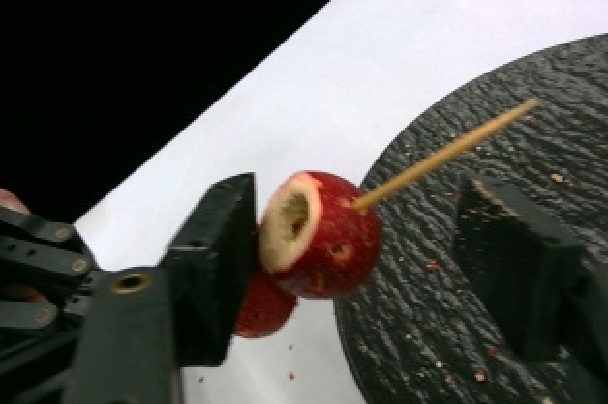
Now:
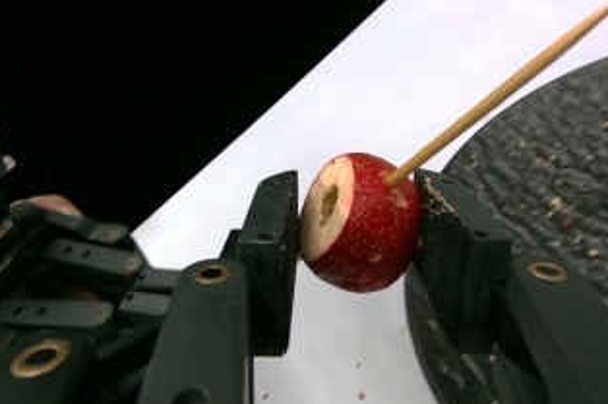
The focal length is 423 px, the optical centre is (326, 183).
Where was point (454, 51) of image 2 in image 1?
[402, 43]
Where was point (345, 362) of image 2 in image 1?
[279, 344]
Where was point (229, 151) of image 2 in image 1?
[181, 137]
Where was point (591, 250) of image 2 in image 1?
hidden
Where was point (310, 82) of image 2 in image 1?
[265, 69]
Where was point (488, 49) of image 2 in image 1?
[433, 42]
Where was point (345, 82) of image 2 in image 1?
[298, 70]
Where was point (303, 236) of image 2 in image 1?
moved
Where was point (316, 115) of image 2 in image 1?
[268, 102]
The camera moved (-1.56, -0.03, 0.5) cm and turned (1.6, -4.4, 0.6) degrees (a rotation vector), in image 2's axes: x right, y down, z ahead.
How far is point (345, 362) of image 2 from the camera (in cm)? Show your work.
In image 1: (279, 344)
Lens distortion: small
Without the rotation = (279, 344) rotated by (-1.6, 4.4, -0.6) degrees = (313, 357)
Disparity in x = 313 − 345 = -32 px
Pixels from centre = 313 − 326 = -13 px
Depth = (focal length × move right − pixels from centre × move ahead) / disparity = (423 × (-1.56) − (-13) × 0.5) / (-32) = (-659.88 − (-6.5)) / (-32) = -653.38 / (-32) = 20.4 cm
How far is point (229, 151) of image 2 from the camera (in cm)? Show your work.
In image 1: (181, 137)
Lens distortion: small
Without the rotation = (181, 137) rotated by (-1.6, 4.4, -0.6) degrees = (216, 151)
Disparity in x = 216 − 229 = -13 px
Pixels from centre = 216 − 326 = -110 px
Depth = (focal length × move right − pixels from centre × move ahead) / disparity = (423 × (-1.56) − (-110) × 0.5) / (-13) = (-659.88 − (-55)) / (-13) = -604.88 / (-13) = 46.5 cm
